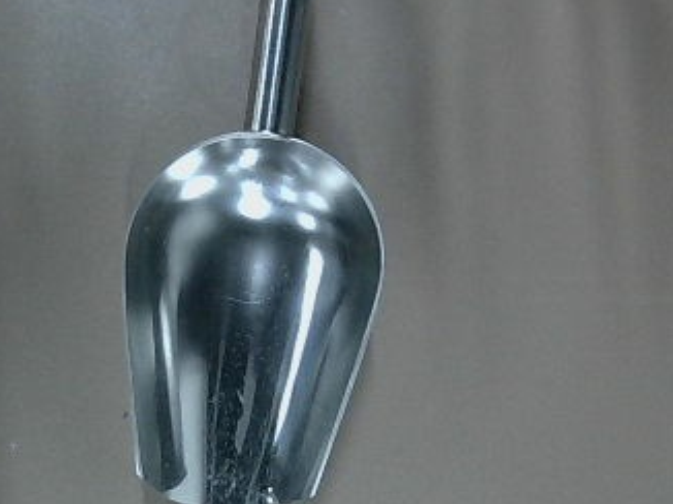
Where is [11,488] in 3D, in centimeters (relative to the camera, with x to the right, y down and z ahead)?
(-12.8, 9.3, 36.2)

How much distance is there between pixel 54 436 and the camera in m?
0.368

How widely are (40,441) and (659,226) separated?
27.6 centimetres

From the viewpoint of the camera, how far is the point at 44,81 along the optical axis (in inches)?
15.27

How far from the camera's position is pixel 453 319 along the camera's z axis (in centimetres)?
40.4

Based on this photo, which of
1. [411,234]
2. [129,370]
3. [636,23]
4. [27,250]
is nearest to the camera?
[129,370]

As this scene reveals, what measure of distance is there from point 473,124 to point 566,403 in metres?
0.124

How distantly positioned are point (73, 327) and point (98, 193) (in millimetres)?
56

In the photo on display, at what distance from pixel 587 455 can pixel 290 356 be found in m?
0.139

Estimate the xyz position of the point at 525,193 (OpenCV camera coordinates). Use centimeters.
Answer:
(7.9, -2.4, 41.7)

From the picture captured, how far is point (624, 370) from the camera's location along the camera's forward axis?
41.3 centimetres

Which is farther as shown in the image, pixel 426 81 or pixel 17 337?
pixel 426 81

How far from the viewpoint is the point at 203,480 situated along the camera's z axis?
14.23 inches

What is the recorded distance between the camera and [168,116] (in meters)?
0.395

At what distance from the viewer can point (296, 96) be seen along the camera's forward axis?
0.366 metres

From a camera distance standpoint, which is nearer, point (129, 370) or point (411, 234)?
point (129, 370)

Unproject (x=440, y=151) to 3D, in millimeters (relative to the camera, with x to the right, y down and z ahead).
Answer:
(43, -42, 413)

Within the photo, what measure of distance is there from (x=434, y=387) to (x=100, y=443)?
0.457 ft

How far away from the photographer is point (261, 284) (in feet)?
1.165

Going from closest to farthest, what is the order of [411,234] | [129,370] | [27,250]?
[129,370] → [27,250] → [411,234]

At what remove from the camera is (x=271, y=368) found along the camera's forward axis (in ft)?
1.178

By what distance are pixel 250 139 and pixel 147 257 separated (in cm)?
5.7

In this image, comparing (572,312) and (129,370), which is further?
(572,312)
